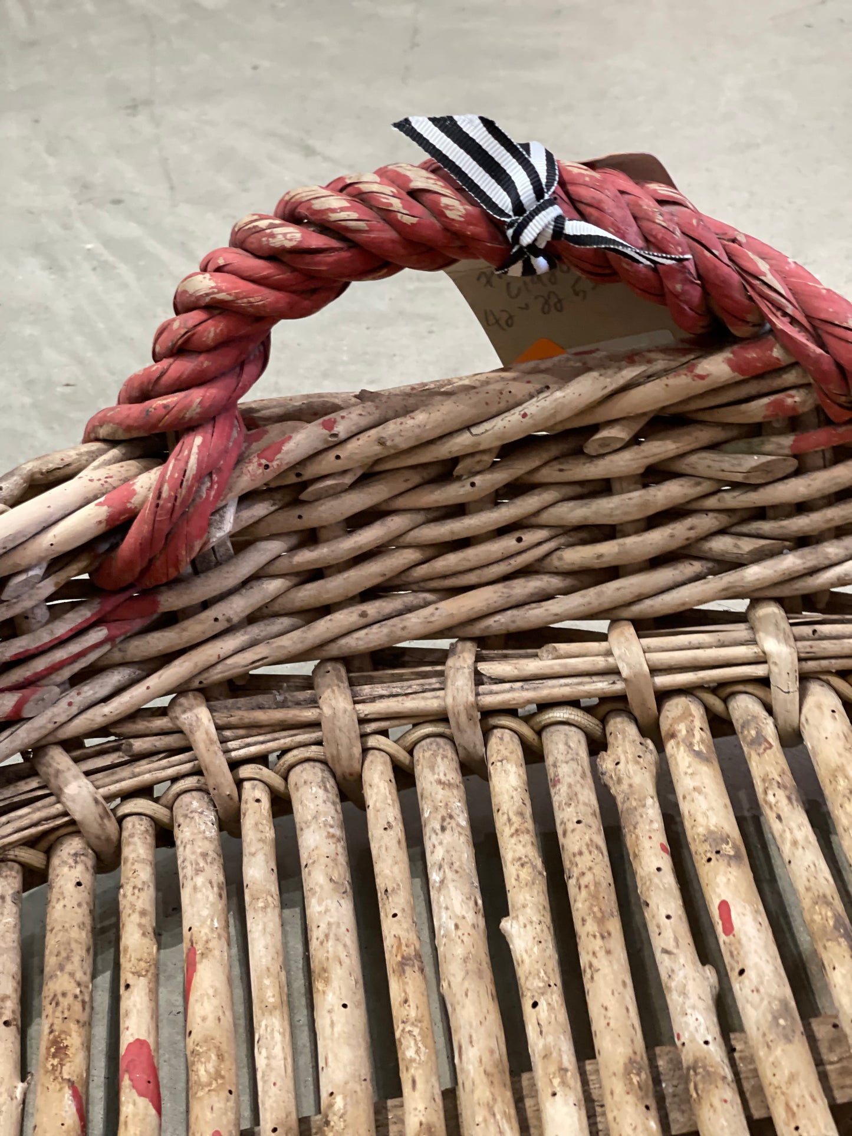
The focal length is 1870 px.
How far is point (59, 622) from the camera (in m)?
0.638
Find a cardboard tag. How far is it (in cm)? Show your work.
Location: (566, 300)
Edge pixels: (484, 327), (673, 184)
Size in pixels = sqrt((673 - 484)^2 + (327 - 184)^2) = 237 px
True size: about 8.4 cm
Depth = focal length * true size / size in pixels = 1870 * 8.4 / 237 = 66.3 cm
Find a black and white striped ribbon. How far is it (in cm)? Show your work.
Location: (513, 190)
Edge pixels: (411, 117), (670, 263)
Size in pixels = sqrt((670 - 411)^2 + (263 - 117)^2) = 297 px
True size: about 9.6 cm
Depth = focal length * true size / size in pixels = 1870 * 9.6 / 297 = 60.4 cm
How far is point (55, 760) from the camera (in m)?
0.655
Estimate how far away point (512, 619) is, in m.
0.670
